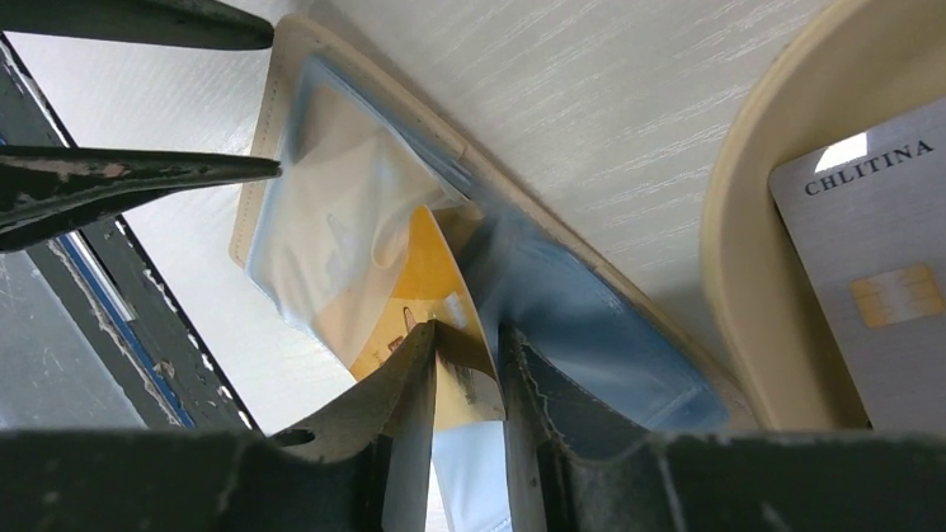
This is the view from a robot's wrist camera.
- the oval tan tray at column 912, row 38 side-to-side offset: 7 centimetres to the right.
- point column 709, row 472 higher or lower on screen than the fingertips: Lower.
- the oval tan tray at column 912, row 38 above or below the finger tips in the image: Above.
